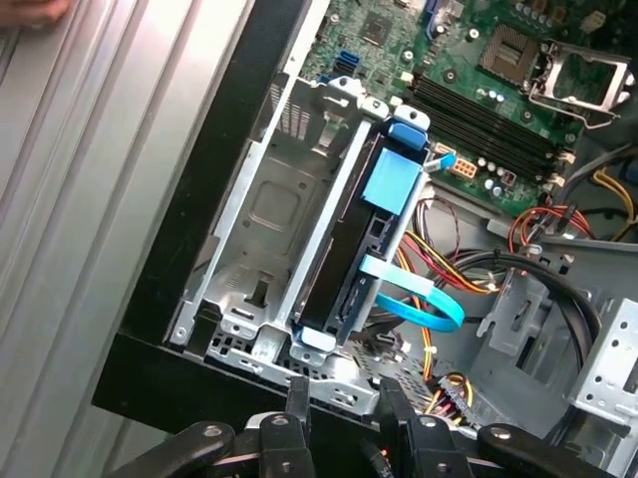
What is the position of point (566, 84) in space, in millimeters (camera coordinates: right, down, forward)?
(210, -136, 331)

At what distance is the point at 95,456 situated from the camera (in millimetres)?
343

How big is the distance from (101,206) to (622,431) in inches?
15.15

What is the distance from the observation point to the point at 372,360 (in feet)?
0.926

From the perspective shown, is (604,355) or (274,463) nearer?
(274,463)

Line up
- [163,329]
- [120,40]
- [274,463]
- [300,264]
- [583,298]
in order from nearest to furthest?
[274,463]
[163,329]
[300,264]
[583,298]
[120,40]

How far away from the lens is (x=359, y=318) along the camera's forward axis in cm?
19.9

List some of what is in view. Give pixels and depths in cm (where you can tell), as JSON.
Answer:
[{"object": "blue cable", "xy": [447, 305]}, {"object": "disk", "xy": [344, 250], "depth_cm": 19.0}]

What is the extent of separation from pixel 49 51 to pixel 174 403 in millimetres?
308

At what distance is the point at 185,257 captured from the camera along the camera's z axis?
16.4 centimetres

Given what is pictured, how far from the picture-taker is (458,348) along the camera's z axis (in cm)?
35.9

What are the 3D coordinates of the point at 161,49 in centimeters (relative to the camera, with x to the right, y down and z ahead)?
(-12.9, -16.1, 32.1)

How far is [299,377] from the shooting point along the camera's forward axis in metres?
0.147

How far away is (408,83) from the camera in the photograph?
12.06 inches

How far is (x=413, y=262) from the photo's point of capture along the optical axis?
310mm

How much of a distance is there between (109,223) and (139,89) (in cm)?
11.4

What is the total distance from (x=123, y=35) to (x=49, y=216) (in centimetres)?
16.1

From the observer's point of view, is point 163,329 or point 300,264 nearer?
point 163,329
